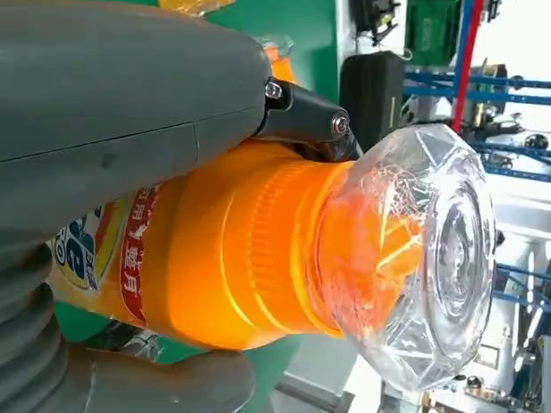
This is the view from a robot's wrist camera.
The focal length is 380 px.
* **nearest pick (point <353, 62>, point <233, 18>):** point <233, 18>
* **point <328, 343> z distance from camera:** 148 cm
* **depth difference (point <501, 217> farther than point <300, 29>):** 314 cm
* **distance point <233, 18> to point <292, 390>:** 122 cm
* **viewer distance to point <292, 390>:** 133 cm
